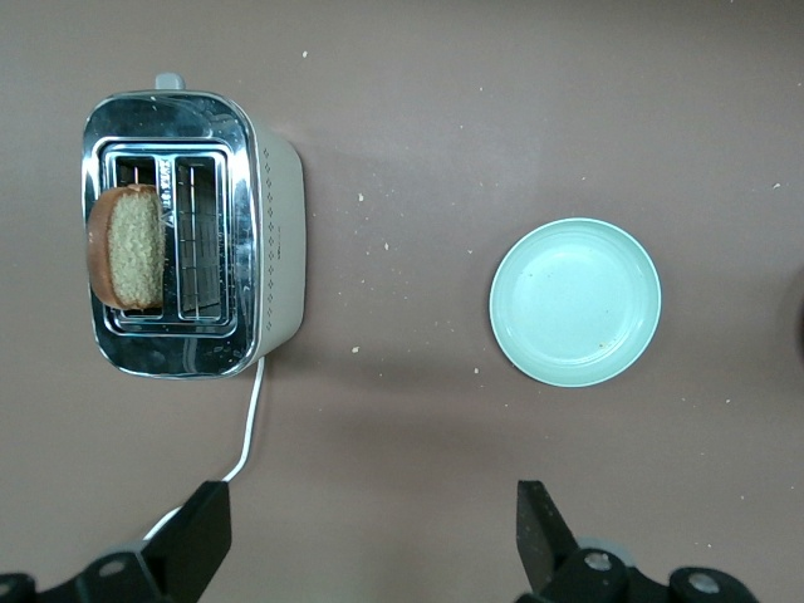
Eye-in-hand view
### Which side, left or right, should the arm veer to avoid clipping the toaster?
Right.

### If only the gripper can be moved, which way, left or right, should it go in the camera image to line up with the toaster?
Left.

